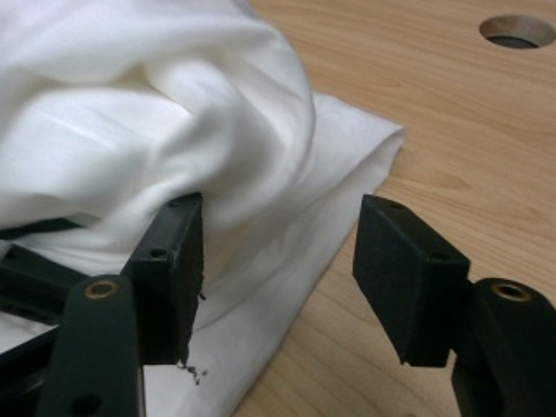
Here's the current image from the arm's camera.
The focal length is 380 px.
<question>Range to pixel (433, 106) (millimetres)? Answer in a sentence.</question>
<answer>The depth of pixel (433, 106) is 248 millimetres.</answer>
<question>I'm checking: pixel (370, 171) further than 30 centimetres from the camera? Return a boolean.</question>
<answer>False</answer>
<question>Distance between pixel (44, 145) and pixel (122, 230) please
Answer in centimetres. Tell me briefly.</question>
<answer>Straight-line distance, pixel (44, 145) to pixel (122, 230): 2.8 centimetres.</answer>
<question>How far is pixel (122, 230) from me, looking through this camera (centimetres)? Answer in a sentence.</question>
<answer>Looking through the camera, pixel (122, 230) is about 9.8 centimetres away.</answer>
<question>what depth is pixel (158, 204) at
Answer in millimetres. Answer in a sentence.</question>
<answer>Relative to the camera, pixel (158, 204) sits at a depth of 93 millimetres.</answer>
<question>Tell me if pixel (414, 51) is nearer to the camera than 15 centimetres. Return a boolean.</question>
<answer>False</answer>
